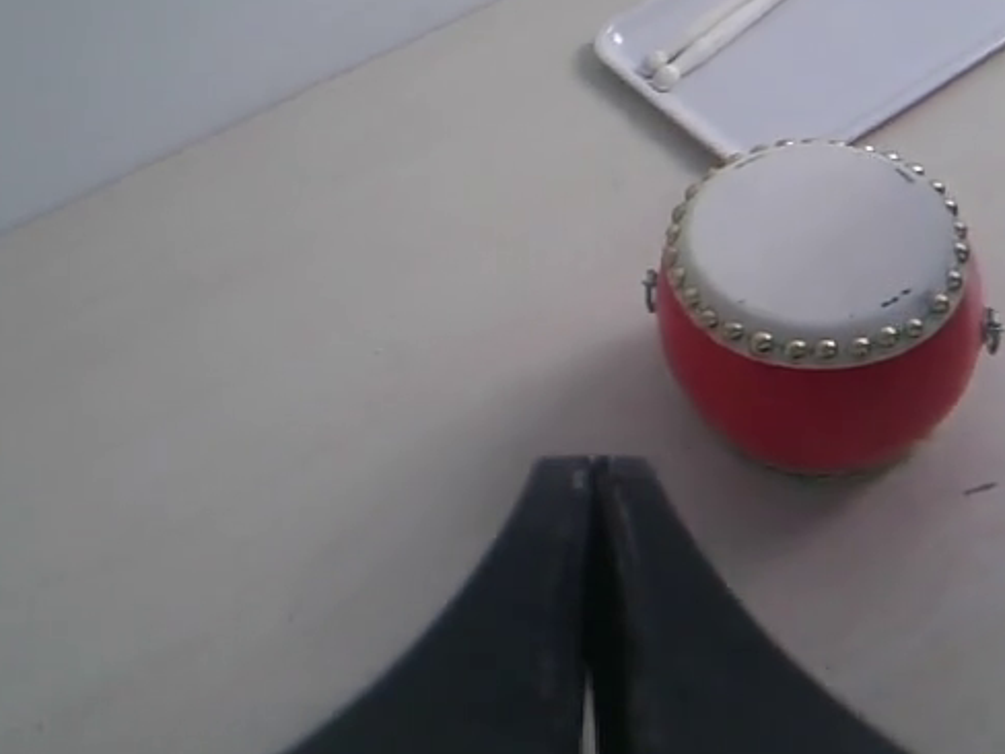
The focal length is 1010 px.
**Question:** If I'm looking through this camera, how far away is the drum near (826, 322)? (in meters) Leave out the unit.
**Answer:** 0.382

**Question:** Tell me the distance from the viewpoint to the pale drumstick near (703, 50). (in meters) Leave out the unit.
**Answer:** 0.646

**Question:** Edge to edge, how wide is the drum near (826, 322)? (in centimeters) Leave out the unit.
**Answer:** 13.0

